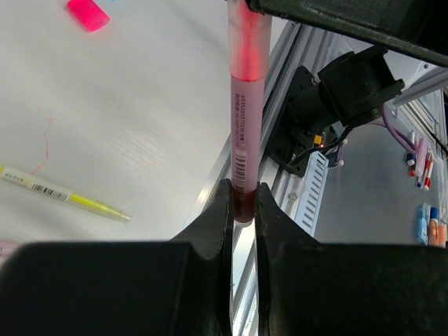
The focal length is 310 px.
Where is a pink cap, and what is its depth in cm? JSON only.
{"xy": [84, 9], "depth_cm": 29.9}
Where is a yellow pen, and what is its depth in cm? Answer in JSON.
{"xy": [23, 179], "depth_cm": 22.9}
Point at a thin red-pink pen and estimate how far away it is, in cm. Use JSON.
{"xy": [248, 26], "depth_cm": 8.2}
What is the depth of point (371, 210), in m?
0.528
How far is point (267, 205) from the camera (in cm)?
11.2
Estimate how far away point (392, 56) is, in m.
0.357
